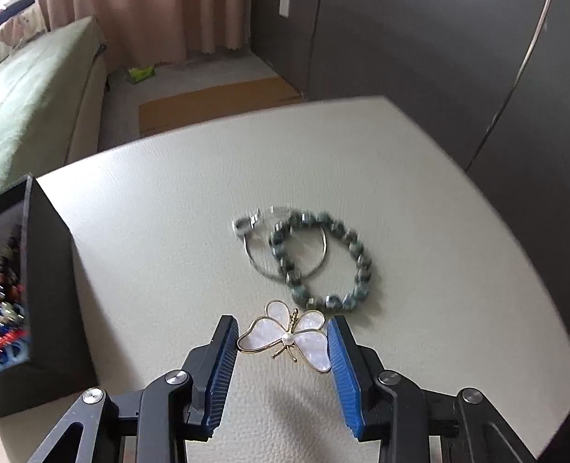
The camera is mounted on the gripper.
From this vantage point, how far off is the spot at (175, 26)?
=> 1058 millimeters.
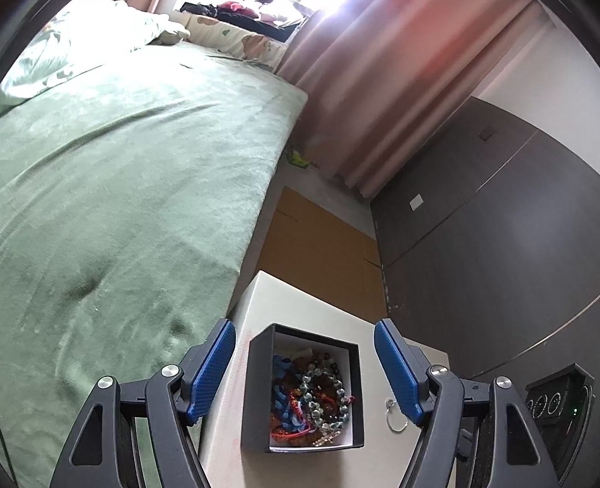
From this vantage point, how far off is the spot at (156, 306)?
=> 207 millimeters.
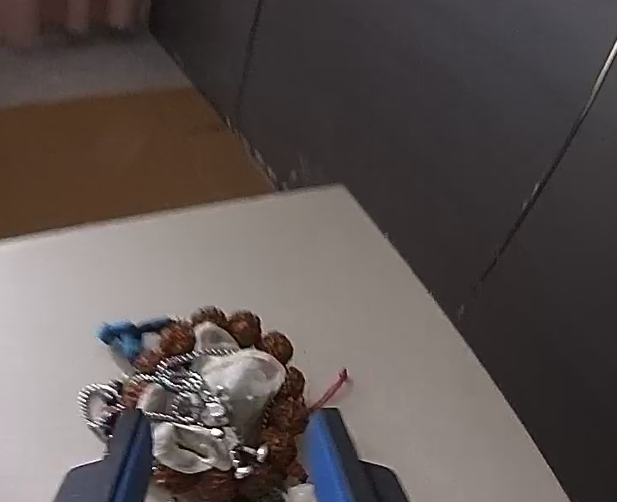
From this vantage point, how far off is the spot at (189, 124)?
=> 1228 millimeters.
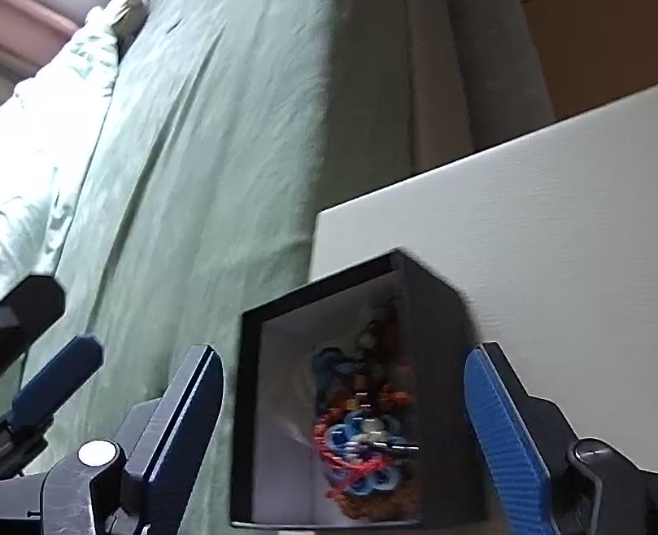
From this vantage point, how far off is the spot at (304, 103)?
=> 448 millimeters.
